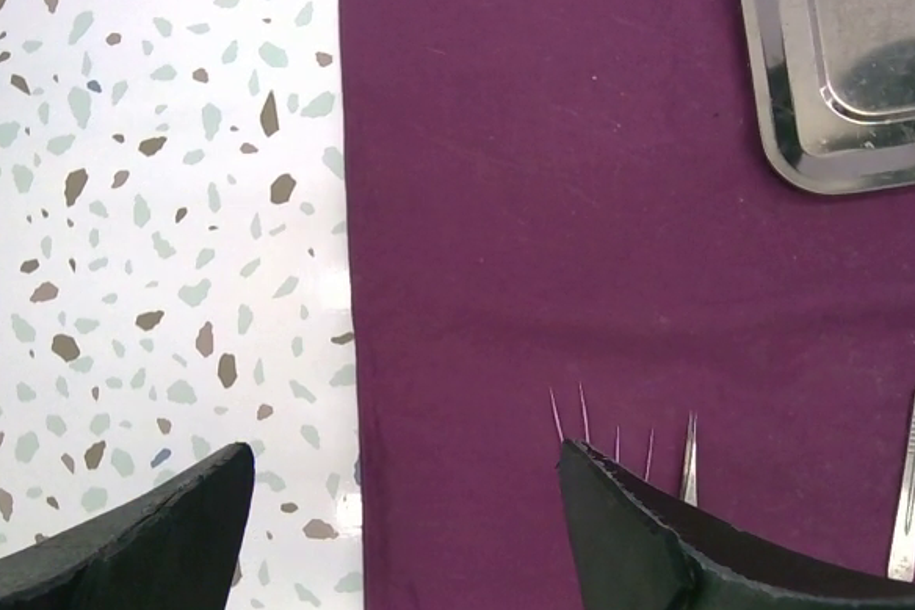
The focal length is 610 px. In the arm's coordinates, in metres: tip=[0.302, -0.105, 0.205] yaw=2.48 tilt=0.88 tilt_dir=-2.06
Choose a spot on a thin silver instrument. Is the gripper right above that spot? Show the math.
Thin silver instrument: pixel (898, 555)
Going straight down, the gripper lands at: (489, 399)
Error right in the picture ≈ 0.205 m
Error up in the picture ≈ -0.074 m
Picture right, in the arm's axes = (cos(yaw), sin(yaw)) = (cos(2.48), sin(2.48)) = (-0.789, 0.614)
Picture up, in the arm's axes = (-sin(yaw), cos(yaw)) = (-0.614, -0.789)
Move = error right × picture right + error up × picture up = 0.205 × (-0.789, 0.614) + (-0.074) × (-0.614, -0.789) = (-0.116, 0.184) m
Goal = tip + move = (0.302, -0.105) + (-0.116, 0.184) = (0.186, 0.079) m
Distance to move = √((-0.116)² + 0.184²) = 0.218 m
Lined up (within 0.02 m)? 0.218 ≥ 0.02, so no
